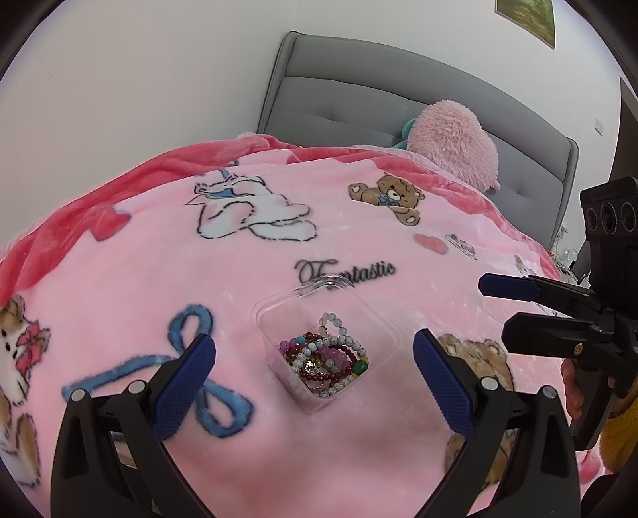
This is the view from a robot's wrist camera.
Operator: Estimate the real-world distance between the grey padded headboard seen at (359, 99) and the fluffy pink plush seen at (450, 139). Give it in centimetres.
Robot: roughly 41.4 centimetres
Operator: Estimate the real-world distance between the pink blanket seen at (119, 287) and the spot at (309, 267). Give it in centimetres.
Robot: roughly 24.2 centimetres
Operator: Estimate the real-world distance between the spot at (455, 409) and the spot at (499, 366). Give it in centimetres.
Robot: roughly 29.3 centimetres
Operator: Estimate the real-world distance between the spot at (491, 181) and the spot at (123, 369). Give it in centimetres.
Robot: roughly 110.3 centimetres
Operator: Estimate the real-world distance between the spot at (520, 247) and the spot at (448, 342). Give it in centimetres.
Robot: roughly 59.2 centimetres
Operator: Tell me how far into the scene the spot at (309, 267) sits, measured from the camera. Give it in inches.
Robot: roughly 12.5 inches
